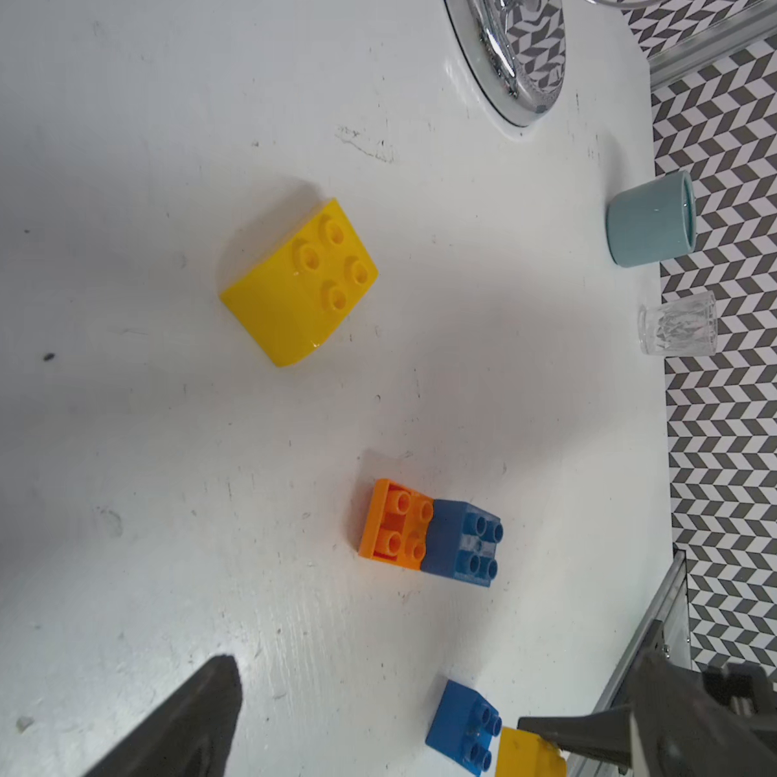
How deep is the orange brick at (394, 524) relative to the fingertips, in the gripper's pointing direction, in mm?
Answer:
90
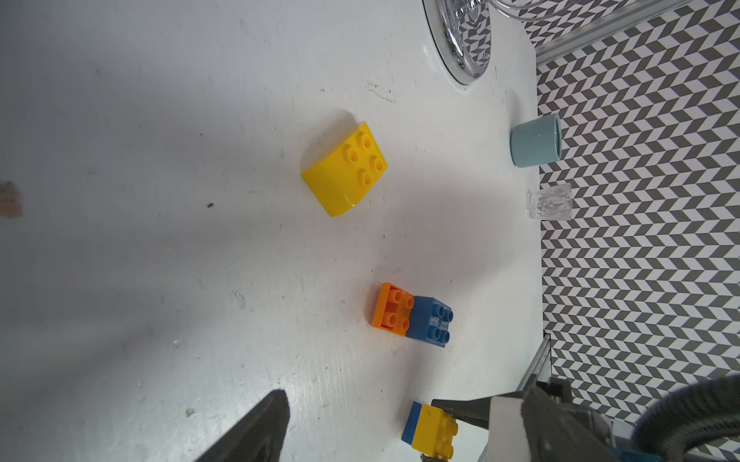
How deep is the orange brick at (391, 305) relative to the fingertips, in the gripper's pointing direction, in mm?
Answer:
97
